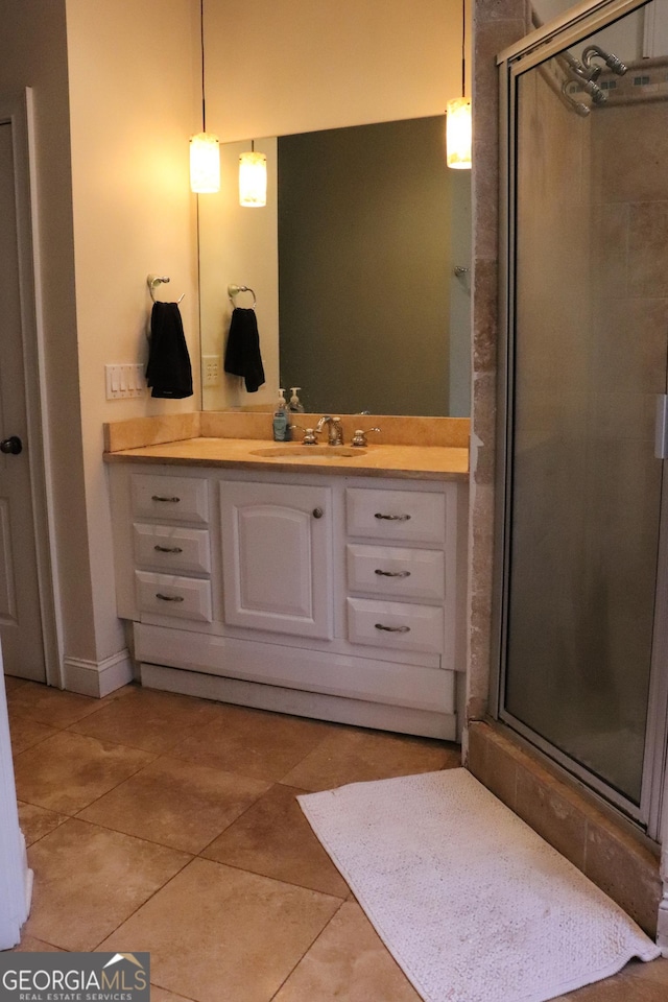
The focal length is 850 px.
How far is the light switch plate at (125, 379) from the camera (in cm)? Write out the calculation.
Edge pixels: (105, 382), (145, 382)
Actual size ≈ 14.2 cm
Size in pixels = 145 - 105 = 40 px
Distance = focal length * actual size / size in pixels = 850 * 14.2 / 40 = 301.8 cm
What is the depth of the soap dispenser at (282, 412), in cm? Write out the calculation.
Edge pixels: (279, 389), (284, 442)
Actual size ≈ 20.0 cm
Size in pixels = sqrt((284 - 279)^2 + (442 - 389)^2) = 53 px
Distance = focal length * actual size / size in pixels = 850 * 20.0 / 53 = 320.8 cm
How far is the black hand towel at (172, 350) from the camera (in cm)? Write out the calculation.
Edge pixels: (164, 302), (170, 399)
Actual size ≈ 35.3 cm
Size in pixels = sqrt((170 - 164)^2 + (399 - 302)^2) = 97 px
Distance = focal length * actual size / size in pixels = 850 * 35.3 / 97 = 309.3 cm
